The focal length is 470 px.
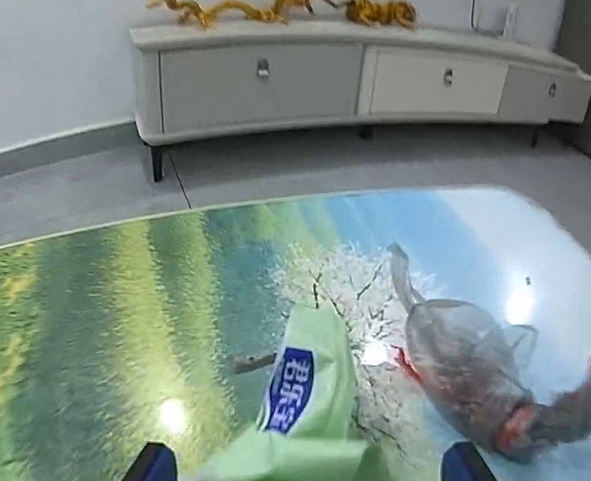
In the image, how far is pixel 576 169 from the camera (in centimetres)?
167.9

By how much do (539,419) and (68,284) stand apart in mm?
236

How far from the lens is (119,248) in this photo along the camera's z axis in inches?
10.21

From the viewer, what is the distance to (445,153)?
5.216 ft

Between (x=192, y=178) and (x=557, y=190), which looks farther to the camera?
(x=557, y=190)

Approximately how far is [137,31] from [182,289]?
119.9 cm

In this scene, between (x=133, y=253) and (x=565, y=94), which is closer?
(x=133, y=253)

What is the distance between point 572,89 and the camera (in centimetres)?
165.9

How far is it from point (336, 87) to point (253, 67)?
10.51 inches

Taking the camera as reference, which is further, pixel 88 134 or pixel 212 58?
pixel 88 134

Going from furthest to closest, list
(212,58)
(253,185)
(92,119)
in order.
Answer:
1. (92,119)
2. (253,185)
3. (212,58)

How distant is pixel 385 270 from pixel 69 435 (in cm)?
18.0

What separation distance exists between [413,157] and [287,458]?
58.79 inches

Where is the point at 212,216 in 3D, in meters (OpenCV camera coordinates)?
(-0.051, -0.015, 0.288)

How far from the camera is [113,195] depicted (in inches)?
48.23

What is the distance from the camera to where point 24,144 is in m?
1.325

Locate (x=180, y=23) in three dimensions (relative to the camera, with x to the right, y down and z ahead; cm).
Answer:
(-33.1, -64.5, 123.8)

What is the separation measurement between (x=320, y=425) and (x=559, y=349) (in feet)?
0.502

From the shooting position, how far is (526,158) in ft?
5.492

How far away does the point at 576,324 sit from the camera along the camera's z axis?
0.229 m

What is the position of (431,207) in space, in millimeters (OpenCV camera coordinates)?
(93, -24, 313)

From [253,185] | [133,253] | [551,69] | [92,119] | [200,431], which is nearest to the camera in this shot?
[200,431]

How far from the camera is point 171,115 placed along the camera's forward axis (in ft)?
3.908
